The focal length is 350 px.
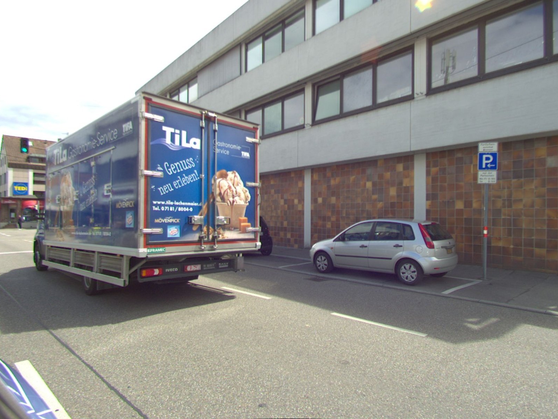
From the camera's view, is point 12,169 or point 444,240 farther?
point 12,169

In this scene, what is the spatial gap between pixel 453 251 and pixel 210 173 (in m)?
5.76

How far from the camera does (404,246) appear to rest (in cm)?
767

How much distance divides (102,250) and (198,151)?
2.74m

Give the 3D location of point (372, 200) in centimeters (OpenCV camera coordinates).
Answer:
(340, -30, 1246)

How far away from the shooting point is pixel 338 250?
8.97 m

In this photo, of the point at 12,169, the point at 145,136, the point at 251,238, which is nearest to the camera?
the point at 145,136

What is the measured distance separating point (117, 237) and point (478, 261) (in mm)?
9213

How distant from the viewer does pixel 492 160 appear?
8.12 metres

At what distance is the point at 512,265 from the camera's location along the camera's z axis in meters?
9.00

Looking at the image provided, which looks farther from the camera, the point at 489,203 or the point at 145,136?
the point at 489,203

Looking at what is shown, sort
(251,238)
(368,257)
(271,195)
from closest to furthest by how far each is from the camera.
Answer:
(251,238) < (271,195) < (368,257)

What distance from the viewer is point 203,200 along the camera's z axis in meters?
4.85

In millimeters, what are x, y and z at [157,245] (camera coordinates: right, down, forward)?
(-1572, 449, 4574)

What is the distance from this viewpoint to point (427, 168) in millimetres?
10891

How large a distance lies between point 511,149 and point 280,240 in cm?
714

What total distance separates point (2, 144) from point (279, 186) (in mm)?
77579

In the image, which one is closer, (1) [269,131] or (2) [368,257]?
(1) [269,131]

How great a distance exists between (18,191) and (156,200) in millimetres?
69375

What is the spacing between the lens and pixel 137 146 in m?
5.08

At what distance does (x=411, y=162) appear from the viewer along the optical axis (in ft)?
37.0

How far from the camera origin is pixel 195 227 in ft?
15.4

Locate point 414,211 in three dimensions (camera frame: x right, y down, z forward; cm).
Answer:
(441, 6, 1120)
